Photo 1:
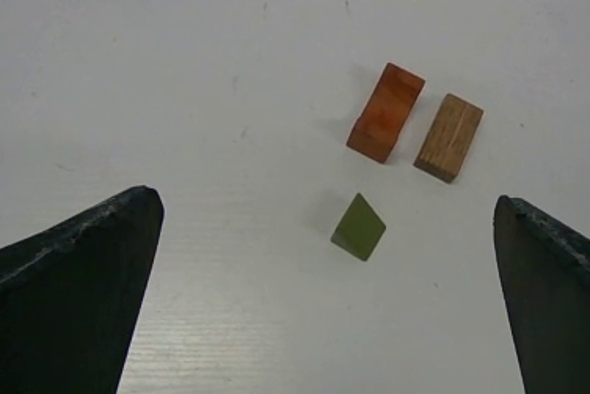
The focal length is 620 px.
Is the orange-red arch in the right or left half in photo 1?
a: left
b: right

b

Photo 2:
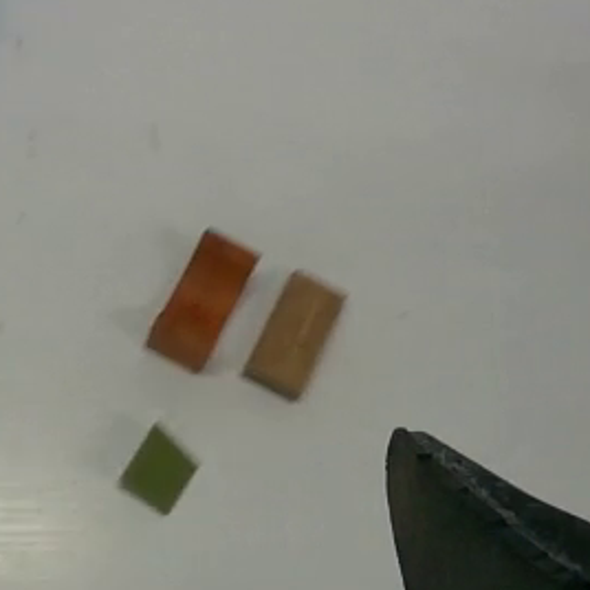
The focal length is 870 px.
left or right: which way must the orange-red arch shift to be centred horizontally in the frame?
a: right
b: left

a

